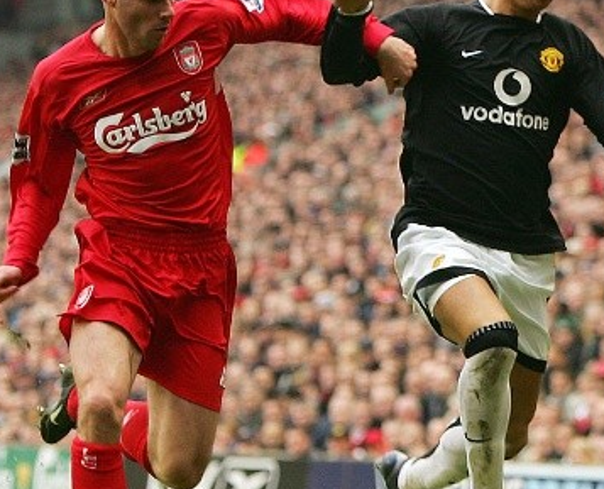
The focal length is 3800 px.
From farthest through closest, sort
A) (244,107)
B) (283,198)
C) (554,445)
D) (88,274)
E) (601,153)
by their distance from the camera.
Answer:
(244,107) > (283,198) > (601,153) > (554,445) > (88,274)

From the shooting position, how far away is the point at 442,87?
51.0 ft

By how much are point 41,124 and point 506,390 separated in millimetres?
2122

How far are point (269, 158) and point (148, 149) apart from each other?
127 feet

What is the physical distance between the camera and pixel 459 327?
48.2 ft

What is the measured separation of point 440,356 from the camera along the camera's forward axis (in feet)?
116

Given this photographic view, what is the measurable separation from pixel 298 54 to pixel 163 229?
4574cm

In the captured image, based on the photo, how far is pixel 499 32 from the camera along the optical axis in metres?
15.6

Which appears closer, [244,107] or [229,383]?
[229,383]

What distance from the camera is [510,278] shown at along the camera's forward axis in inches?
603

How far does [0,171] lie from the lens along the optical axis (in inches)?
2629

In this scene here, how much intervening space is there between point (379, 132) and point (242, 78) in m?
14.0

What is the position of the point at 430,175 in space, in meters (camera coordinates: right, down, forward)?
(0.52, -0.28, 15.50)

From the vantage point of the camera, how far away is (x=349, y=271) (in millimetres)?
40965

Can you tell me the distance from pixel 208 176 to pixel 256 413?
76.4 feet

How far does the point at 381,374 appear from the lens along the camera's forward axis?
35639 mm

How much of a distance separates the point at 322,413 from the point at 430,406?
344 cm

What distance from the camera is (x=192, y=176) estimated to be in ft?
49.9

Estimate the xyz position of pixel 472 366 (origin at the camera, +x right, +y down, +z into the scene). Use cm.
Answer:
(66, 47, 1476)

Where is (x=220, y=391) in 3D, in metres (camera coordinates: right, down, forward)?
(-0.33, 0.61, 15.66)

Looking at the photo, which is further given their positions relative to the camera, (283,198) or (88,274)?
(283,198)

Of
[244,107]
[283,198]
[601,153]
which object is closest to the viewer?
[601,153]

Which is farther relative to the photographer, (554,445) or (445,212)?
(554,445)
